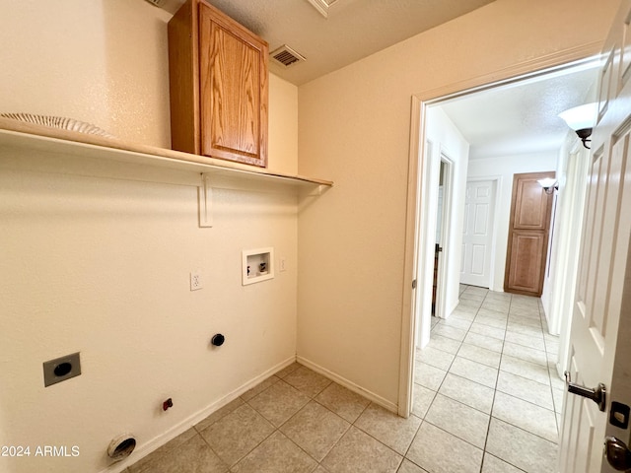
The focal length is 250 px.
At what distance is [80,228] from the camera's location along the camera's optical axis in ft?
3.78

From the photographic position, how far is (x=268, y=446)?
1.47m

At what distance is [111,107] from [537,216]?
224 inches

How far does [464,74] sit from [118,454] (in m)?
2.76

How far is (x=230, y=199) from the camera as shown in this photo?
1.71m

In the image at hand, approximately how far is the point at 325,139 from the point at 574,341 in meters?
1.87

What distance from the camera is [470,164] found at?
4750 mm

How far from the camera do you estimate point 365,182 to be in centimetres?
179

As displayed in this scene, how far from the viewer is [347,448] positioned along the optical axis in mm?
1468

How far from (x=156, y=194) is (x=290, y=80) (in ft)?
4.67

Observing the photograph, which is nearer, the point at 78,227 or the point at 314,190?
the point at 78,227

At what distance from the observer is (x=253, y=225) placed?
189 cm

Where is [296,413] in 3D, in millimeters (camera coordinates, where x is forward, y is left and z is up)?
(1729, 135, -1242)

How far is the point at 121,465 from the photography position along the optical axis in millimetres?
1329

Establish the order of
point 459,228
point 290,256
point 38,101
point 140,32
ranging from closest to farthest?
point 38,101, point 140,32, point 290,256, point 459,228

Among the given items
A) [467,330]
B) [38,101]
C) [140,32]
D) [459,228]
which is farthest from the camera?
[459,228]

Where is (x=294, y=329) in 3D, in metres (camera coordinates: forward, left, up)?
(2.34, 0.20, -0.89)

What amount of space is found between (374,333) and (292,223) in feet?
3.69

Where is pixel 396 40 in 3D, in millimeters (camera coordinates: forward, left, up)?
(1552, -512, 1233)

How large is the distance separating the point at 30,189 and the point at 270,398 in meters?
1.86

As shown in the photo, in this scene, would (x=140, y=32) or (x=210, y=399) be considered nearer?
(x=140, y=32)

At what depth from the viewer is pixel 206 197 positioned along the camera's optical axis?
1.57 metres
